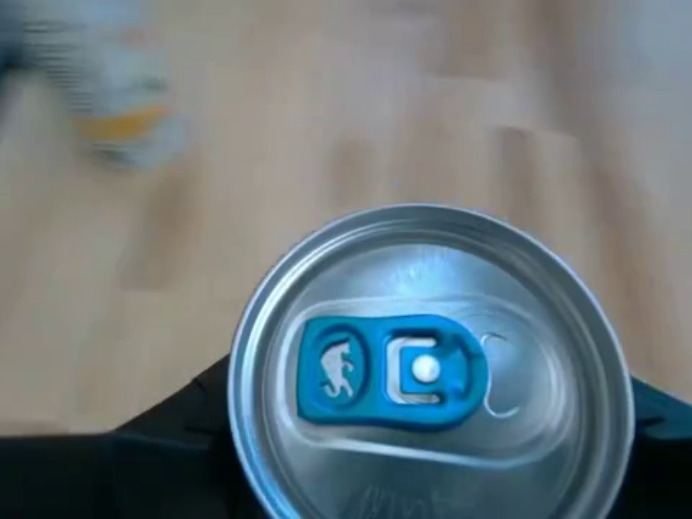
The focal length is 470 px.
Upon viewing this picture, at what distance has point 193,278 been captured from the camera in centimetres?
25.1

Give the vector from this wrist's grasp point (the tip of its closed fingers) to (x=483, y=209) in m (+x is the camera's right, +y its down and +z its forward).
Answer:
(0.069, -0.048, 0.166)

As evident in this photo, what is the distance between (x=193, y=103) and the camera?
0.30 meters

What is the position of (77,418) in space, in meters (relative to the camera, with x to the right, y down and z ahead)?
(-0.126, 0.075, 0.220)

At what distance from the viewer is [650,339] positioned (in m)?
0.24

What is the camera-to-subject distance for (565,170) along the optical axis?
290 mm

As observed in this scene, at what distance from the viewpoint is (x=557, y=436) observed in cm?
6.0

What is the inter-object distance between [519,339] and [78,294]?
24.3 centimetres

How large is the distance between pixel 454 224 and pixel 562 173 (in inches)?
9.81

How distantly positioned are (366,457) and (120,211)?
0.25m

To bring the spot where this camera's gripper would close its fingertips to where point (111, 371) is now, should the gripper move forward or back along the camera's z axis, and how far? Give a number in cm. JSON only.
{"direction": "forward", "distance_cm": 12.1}

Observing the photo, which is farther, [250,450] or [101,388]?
[101,388]

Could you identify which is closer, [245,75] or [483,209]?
[483,209]

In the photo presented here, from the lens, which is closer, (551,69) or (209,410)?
(209,410)

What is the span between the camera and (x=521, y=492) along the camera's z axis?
0.06 metres

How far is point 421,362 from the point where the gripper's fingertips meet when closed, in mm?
43

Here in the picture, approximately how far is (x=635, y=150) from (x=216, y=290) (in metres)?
0.28

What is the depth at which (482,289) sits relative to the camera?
0.234 feet

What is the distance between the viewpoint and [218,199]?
0.895 feet

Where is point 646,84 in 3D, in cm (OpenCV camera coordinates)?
(21.3, -12.4, 32.5)

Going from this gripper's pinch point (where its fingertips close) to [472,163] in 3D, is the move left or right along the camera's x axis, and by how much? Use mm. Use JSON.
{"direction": "right", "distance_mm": 66}

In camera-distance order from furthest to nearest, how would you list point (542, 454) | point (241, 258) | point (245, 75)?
point (245, 75)
point (241, 258)
point (542, 454)

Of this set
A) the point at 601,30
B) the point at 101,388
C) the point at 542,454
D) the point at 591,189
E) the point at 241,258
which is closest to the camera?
the point at 542,454

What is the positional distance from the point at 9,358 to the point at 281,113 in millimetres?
202

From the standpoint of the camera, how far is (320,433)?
0.06m

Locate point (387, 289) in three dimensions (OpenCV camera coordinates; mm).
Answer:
(6, 5, 72)
